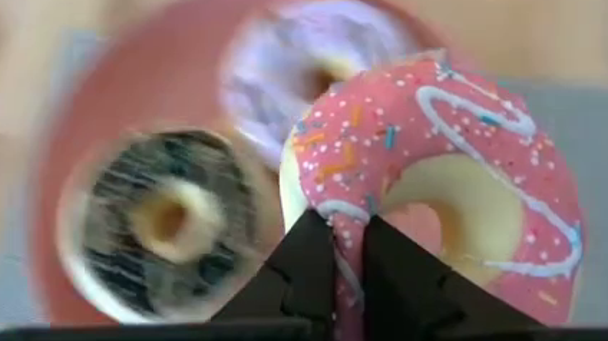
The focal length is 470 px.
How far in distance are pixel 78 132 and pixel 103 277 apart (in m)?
0.065

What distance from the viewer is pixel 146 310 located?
0.171 m

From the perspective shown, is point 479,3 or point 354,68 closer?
point 354,68

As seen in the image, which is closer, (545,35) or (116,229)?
(116,229)

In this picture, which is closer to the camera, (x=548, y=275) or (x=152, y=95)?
(x=548, y=275)

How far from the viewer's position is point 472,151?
0.345 ft

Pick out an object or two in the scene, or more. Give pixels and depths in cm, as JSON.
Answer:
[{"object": "pink-iced donut", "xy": [446, 174], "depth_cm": 10.7}]

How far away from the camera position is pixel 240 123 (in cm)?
19.1

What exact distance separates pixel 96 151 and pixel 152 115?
29 millimetres

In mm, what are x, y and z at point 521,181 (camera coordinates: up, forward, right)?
(-2, 106, 50)

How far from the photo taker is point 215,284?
0.574ft

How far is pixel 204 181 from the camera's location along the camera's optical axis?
18.3 cm

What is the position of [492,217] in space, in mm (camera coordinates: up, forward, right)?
(-11, 109, 44)

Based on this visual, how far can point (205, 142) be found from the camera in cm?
18.7

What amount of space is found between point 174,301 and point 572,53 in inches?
9.04

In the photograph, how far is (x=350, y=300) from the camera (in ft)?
0.293

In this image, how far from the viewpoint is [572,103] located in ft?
0.765

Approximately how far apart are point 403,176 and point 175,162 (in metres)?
0.110
